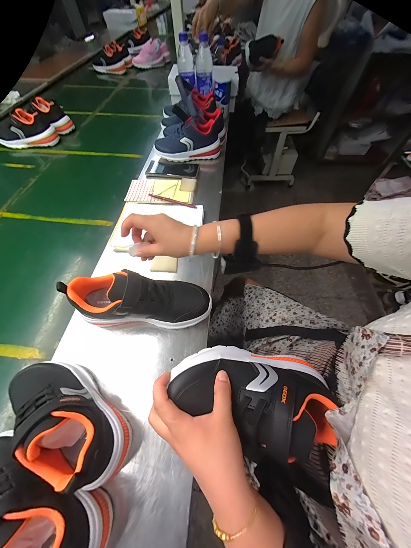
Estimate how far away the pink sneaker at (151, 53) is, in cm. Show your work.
Edges: (132, 58), (170, 58)
Real size parallel to the image plane ≈ 23.9 cm
Size in the image = 170 - 132 = 38 px
Focal length ≈ 190 px
Depth = focal length × real size / size in the image = 190 × 23.9 / 38 = 119.5 cm
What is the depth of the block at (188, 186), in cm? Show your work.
Edges: (180, 185), (196, 185)
Real size parallel to the image plane ≈ 4.7 cm
Size in the image = 196 - 180 = 16 px
Depth = focal length × real size / size in the image = 190 × 4.7 / 16 = 55.8 cm
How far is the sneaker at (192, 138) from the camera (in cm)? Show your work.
Edges: (154, 144), (220, 138)
Real size parallel to the image plane ≈ 21.9 cm
Size in the image = √((220 - 154)² + (144 - 138)²) = 66 px
Depth = focal length × real size / size in the image = 190 × 21.9 / 66 = 63.0 cm
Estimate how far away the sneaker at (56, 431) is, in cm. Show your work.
Edges: (70, 364), (70, 492)
Real size parallel to the image plane ≈ 16.9 cm
Size in the image = 492 - 364 = 128 px
Depth = focal length × real size / size in the image = 190 × 16.9 / 128 = 25.1 cm
